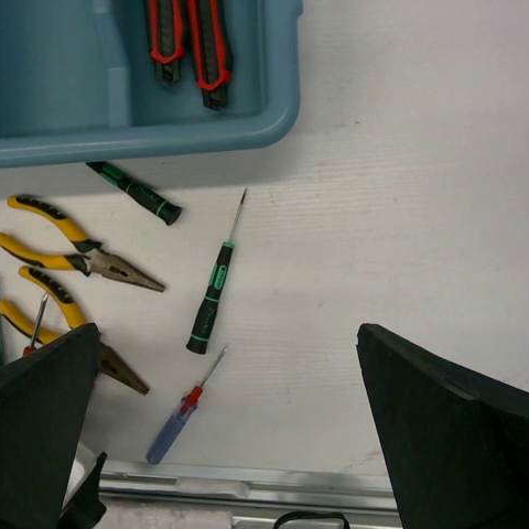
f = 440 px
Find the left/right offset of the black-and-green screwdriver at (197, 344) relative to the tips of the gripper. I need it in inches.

1.0 in to the left, roughly.

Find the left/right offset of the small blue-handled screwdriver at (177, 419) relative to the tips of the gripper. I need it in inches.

1.7 in to the left, roughly.

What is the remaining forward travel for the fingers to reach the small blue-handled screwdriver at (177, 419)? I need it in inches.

Estimated 2.9 in.

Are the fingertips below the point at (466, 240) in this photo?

Yes.

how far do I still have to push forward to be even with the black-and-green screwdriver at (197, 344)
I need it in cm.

I'd say 11.5 cm.

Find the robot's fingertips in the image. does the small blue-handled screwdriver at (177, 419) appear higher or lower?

In the image, the small blue-handled screwdriver at (177, 419) appears lower than the robot's fingertips.

